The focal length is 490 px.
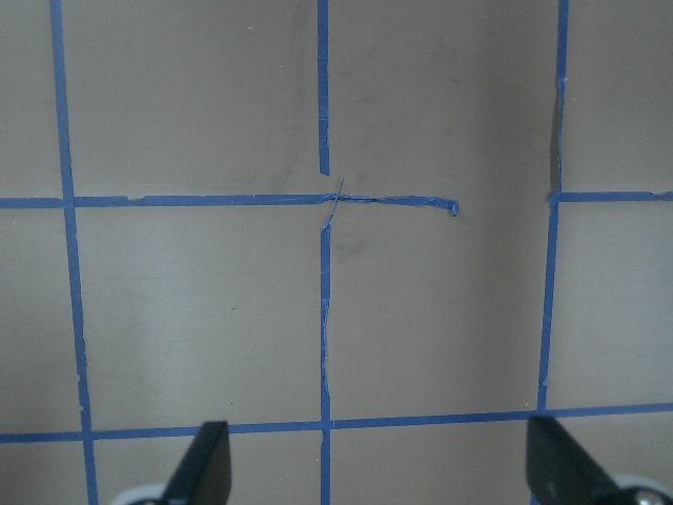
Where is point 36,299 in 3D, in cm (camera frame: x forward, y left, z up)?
(47.3, 29.3, -4.4)

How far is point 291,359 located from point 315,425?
7.7 centimetres

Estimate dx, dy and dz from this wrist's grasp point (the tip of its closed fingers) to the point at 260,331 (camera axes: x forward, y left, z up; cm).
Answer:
(33.6, 9.1, -2.1)

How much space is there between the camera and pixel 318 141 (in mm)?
477

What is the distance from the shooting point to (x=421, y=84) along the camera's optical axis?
1.567 ft

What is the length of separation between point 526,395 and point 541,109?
0.301 metres

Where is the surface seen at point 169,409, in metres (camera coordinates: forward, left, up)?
(0.499, 0.172, -0.159)

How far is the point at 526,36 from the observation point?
0.480 m

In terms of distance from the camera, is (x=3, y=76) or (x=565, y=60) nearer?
(x=3, y=76)

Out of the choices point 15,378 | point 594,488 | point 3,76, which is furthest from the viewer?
point 15,378

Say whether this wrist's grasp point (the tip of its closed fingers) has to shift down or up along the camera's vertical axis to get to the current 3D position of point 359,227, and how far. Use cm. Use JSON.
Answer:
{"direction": "up", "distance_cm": 8.5}

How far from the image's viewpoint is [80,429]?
0.493 m

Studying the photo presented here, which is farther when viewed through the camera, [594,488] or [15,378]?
[15,378]

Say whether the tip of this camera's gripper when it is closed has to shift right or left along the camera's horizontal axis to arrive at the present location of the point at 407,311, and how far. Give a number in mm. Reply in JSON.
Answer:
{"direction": "right", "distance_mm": 60}

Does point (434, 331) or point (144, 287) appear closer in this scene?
point (144, 287)

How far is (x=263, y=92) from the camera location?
1.530 ft

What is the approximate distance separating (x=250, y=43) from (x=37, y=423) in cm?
43.0

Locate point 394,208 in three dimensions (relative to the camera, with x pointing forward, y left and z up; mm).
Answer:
(492, -57, 46)

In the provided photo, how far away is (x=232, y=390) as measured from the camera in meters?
0.502

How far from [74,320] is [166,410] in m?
0.129

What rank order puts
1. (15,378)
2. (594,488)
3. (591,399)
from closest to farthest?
(594,488) → (15,378) → (591,399)

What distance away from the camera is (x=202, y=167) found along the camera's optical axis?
0.471 meters

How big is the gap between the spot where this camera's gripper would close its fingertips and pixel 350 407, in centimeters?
37.0

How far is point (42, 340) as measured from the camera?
0.479 meters

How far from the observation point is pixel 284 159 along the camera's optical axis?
0.476m

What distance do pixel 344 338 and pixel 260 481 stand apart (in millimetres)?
179

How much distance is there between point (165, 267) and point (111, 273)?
0.169 feet
